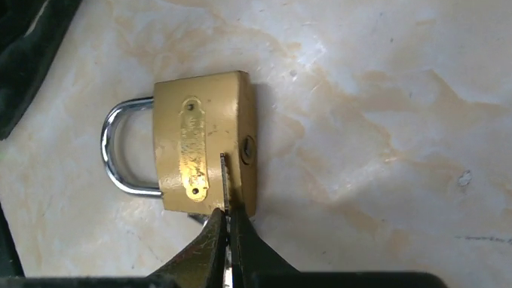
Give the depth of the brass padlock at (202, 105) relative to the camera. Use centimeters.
The depth is 14.8 centimeters.

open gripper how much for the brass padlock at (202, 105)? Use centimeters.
6.3 centimeters

